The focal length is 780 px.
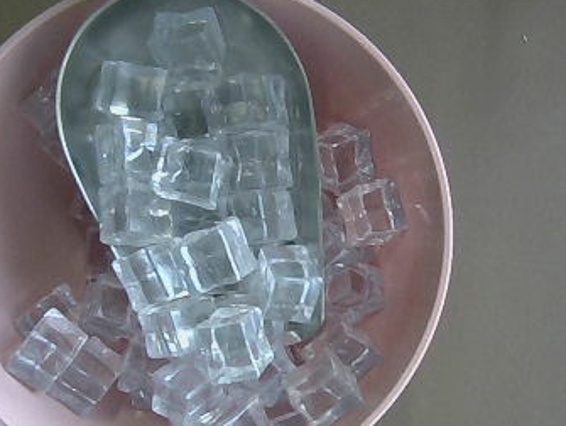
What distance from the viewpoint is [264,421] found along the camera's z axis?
0.305 m

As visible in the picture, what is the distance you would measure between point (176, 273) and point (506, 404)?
183 mm

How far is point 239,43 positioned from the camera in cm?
30.5

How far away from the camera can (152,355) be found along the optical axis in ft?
0.997

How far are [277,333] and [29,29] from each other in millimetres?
149

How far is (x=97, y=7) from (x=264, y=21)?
66 mm

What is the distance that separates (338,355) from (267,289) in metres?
0.043

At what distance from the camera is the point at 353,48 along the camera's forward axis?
0.305 metres

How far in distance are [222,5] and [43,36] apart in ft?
0.232

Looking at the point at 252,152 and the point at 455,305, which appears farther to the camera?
the point at 455,305

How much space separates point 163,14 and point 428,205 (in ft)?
0.408

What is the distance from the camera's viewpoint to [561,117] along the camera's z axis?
0.395 m

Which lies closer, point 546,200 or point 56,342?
point 56,342

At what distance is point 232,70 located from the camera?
30.8cm

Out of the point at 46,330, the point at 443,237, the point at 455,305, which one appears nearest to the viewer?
the point at 443,237

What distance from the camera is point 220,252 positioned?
0.967 ft

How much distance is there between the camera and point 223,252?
11.59 inches

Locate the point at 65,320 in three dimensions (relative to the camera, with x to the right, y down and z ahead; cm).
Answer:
(-9.0, 4.4, 32.1)

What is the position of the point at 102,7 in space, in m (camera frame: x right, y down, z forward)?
(-0.065, -0.073, 0.287)

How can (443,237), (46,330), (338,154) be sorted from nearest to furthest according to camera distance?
(443,237), (46,330), (338,154)

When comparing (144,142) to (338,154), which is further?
(338,154)

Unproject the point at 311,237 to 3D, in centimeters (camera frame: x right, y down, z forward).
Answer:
(1.1, 1.0, 30.1)

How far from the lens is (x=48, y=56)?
318 mm
